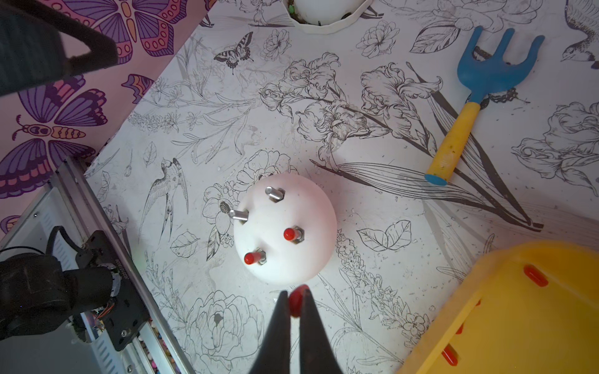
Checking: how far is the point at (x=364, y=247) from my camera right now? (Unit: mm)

276 mm

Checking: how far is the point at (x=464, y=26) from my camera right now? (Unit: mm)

300 mm

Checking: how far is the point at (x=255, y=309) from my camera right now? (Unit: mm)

298 mm

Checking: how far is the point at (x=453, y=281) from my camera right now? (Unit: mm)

243 mm

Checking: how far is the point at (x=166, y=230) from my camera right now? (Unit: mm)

368 mm

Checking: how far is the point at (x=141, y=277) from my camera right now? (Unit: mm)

364 mm

